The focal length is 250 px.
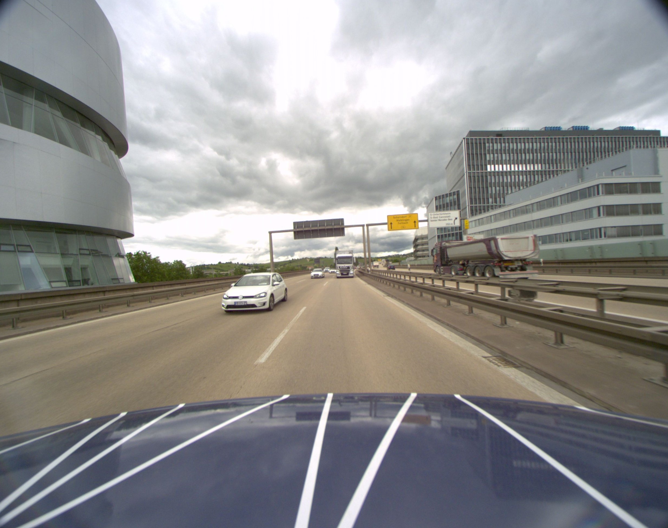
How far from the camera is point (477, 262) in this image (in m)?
19.1

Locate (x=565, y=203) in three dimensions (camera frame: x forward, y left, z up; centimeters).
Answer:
(4844, -4457, 1162)

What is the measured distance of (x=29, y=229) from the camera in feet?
78.2

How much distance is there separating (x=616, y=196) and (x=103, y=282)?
256ft

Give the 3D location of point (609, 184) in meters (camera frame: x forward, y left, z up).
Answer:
(42.80, -46.69, 13.38)

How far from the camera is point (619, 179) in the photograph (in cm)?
4299

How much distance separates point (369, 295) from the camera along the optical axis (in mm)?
13779

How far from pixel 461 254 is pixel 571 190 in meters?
44.6

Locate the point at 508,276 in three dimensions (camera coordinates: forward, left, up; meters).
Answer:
(15.20, -10.67, -0.78)

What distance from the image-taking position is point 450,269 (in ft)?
76.1

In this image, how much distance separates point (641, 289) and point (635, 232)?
51764 mm

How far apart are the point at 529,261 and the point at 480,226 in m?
64.7

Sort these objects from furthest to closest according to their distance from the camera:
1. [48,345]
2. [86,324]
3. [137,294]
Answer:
[137,294] → [86,324] → [48,345]

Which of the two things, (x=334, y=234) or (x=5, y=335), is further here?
(x=334, y=234)

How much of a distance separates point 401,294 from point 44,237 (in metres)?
35.1

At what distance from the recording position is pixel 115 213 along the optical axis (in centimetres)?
3174

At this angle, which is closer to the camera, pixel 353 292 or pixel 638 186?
pixel 353 292

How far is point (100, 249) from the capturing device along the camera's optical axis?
3018 centimetres

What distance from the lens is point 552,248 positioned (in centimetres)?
1415

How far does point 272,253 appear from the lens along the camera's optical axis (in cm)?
3843

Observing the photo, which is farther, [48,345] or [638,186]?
[638,186]

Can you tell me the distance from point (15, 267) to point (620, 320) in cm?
3886

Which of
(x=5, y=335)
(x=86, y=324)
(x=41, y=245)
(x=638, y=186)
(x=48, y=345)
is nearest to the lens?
(x=48, y=345)
